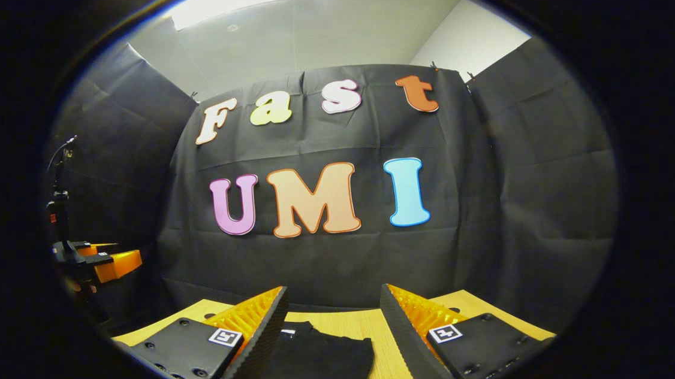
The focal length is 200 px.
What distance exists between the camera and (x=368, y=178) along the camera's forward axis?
2.546ft

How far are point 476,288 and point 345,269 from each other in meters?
0.629

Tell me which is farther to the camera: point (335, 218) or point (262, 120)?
point (262, 120)

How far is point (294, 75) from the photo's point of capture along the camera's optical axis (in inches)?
38.60

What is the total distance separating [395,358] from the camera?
285 millimetres

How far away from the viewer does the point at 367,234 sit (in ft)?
2.397

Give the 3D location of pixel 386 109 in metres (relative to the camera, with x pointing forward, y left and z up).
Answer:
(0.836, -0.226, 0.428)

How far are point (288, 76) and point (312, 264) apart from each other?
3.807 ft

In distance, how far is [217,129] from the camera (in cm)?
94.8

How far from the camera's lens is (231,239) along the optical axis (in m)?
0.777

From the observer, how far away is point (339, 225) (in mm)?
750

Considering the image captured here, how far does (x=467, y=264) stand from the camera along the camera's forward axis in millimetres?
651

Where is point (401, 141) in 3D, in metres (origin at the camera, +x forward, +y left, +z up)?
(0.800, -0.272, 0.239)

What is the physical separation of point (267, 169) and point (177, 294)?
103.1cm

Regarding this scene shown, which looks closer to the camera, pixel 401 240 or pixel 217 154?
pixel 401 240

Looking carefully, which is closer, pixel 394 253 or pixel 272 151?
pixel 394 253

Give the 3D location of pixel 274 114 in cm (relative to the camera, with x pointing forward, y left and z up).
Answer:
(92.7, 31.3, 45.5)

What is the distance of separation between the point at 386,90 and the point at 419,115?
0.707 ft

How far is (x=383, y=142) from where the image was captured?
80.3 centimetres

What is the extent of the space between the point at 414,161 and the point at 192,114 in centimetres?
141.2

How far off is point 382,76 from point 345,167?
64.9cm
